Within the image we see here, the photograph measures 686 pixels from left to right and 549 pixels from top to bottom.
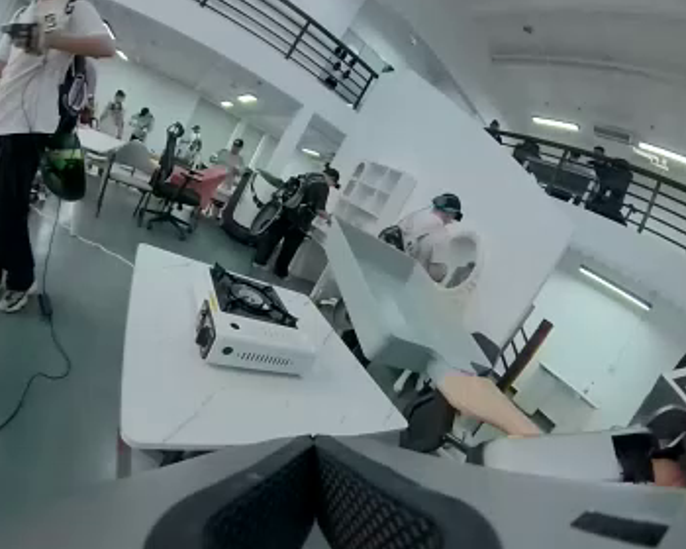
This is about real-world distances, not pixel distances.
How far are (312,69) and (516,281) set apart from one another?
4.353 meters

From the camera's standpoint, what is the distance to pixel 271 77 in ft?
12.971

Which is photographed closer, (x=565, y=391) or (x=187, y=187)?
(x=187, y=187)

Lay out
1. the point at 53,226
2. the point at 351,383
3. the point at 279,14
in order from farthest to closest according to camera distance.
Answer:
the point at 279,14 → the point at 53,226 → the point at 351,383

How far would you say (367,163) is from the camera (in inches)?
153.13

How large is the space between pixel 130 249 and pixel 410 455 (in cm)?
285.0

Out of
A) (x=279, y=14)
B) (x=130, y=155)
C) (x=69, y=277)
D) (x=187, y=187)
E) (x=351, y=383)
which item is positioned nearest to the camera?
(x=351, y=383)

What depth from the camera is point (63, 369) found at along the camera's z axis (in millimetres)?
971

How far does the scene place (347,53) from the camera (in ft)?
14.475

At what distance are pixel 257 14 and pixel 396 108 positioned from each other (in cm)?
253.7

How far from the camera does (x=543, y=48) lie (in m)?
4.104

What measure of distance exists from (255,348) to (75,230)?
2536 millimetres

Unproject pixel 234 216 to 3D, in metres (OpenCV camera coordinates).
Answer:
(-1.556, -0.841, 4.034)

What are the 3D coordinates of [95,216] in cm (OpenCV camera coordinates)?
(-242.7, -58.9, 232.9)

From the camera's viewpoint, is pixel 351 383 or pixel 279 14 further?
pixel 279 14

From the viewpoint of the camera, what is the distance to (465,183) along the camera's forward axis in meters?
3.031

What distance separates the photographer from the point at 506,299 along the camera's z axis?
8.368ft

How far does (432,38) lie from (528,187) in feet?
13.715

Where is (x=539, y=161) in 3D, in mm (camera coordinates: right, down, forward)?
(3133, -1782, 4116)

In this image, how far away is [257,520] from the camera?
6.4 cm

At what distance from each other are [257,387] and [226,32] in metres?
4.844

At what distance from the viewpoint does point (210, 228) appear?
3917 millimetres

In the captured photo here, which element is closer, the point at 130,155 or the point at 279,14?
the point at 130,155
